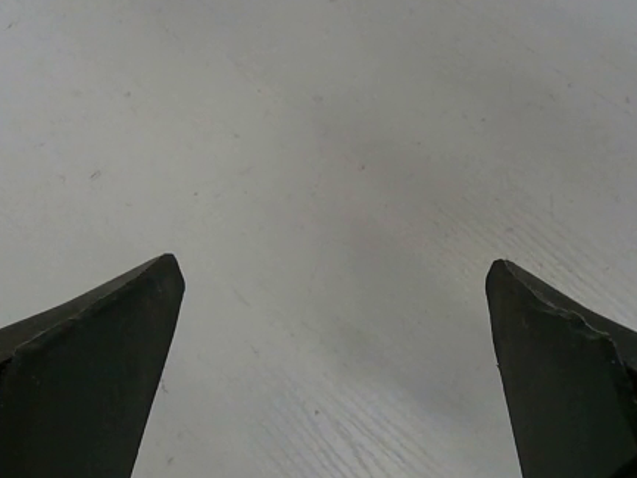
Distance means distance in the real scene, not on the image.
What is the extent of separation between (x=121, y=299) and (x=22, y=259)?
0.720 ft

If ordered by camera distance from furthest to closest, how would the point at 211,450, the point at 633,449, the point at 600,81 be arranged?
the point at 211,450 → the point at 600,81 → the point at 633,449

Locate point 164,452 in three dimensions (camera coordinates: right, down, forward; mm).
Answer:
(-70, 97, 271)

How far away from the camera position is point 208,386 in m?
0.269

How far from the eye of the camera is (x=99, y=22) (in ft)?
1.034

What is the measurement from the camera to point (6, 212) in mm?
312

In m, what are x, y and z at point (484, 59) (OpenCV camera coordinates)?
(0.076, -0.082, 0.256)

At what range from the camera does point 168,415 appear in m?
0.273

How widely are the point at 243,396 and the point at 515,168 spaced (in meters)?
0.158

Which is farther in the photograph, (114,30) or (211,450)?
(114,30)

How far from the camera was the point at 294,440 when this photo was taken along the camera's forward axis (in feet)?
0.839

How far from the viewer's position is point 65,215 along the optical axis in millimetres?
303

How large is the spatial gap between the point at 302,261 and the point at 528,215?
4.03 inches

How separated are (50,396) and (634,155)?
23.3 centimetres

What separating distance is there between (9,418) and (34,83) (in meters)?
0.287

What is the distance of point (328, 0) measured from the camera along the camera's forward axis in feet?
0.922

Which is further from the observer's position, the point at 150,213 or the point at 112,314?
the point at 150,213

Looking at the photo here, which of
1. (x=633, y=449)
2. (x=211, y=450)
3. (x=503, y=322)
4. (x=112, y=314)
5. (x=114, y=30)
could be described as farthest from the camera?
(x=114, y=30)

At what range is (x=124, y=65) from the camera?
0.307 metres

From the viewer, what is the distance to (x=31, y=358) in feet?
0.285

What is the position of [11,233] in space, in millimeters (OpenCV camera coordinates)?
(-160, -3, 310)

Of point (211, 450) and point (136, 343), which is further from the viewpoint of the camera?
point (211, 450)

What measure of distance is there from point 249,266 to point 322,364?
5.6 cm
